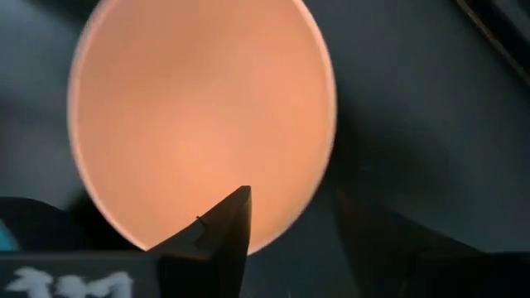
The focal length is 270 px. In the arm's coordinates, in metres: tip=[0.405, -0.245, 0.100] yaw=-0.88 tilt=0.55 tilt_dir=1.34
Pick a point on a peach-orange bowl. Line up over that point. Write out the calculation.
Peach-orange bowl: pixel (199, 124)
Going straight down, the gripper lands at: (325, 185)
Gap right in the image ≈ -0.077 m
Gap up in the image ≈ 0.042 m
Image right, in the arm's axes = (cos(yaw), sin(yaw)) = (cos(-0.88), sin(-0.88)) = (0.637, -0.771)
Image up, in the arm's axes = (-sin(yaw), cos(yaw)) = (0.771, 0.637)
Move = gap right · image right + gap up · image up = -0.077 · (0.637, -0.771) + 0.042 · (0.771, 0.637) = (-0.017, 0.086) m
Goal = tip + move = (0.405, -0.245) + (-0.017, 0.086) = (0.388, -0.159) m
Length of the move = √((-0.017)² + 0.086²) = 0.088 m
Already lined up (within 0.02 m)? 0.088 ≥ 0.02, so no
